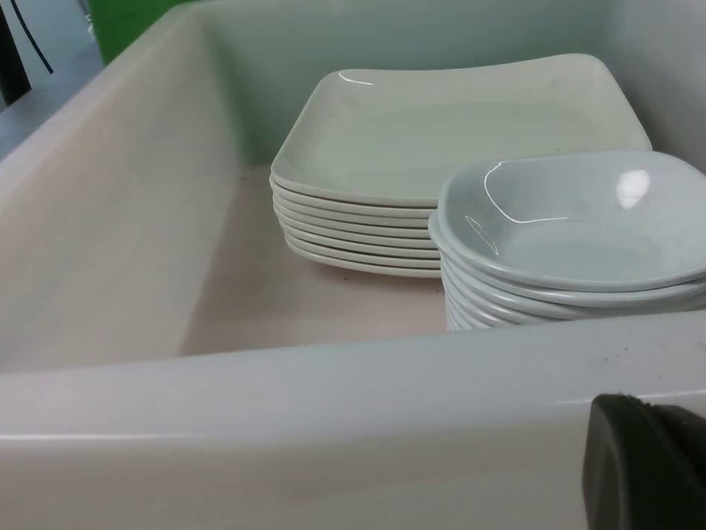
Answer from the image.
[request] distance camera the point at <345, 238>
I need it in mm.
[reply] 409
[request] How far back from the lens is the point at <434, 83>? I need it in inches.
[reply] 21.2
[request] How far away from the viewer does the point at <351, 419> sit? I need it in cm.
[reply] 14.9
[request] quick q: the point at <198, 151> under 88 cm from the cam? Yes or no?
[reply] yes
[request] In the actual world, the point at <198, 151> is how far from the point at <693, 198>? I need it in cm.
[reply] 34.6
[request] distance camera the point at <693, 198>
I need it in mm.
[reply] 292
